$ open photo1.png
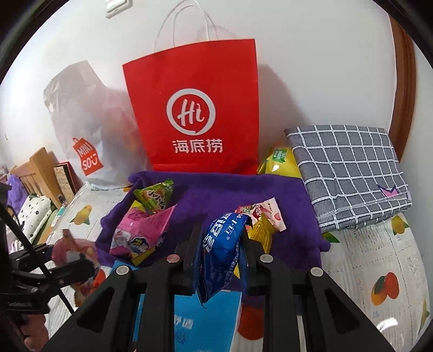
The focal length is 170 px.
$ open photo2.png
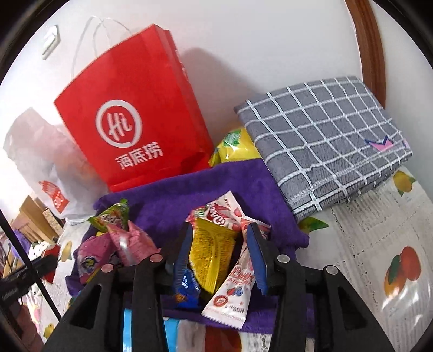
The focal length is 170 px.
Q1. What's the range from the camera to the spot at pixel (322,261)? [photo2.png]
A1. Roughly 0.143m.

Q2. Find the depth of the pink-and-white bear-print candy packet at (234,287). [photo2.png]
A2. 0.126m or so.

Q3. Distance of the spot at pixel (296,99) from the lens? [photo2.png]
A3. Close to 0.257m.

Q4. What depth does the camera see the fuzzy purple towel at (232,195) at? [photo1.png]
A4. Somewhere near 0.311m.

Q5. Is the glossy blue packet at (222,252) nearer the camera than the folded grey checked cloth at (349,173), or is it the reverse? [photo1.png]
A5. It's the glossy blue packet.

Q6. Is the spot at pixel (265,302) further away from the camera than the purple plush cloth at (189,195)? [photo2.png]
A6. no

